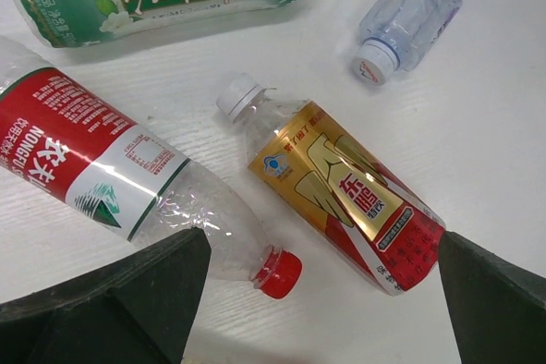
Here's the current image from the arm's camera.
Question: Is the gap between the fingertips and the gold-and-red bottle at (349, 197) smaller than 7.2 centimetres?
Answer: No.

Question: Left or right: which way must the jaws travel to line up with the red cap at (275, 280)?
Answer: Left.

Question: Left or right: which way must the jaws travel to line up with the red label at (50, 127)?
Answer: Left.

Question: Teleop check — nudging the hand 6.6 centimetres forward, would it still be short of the red cap at (275, 280)?
Answer: No.

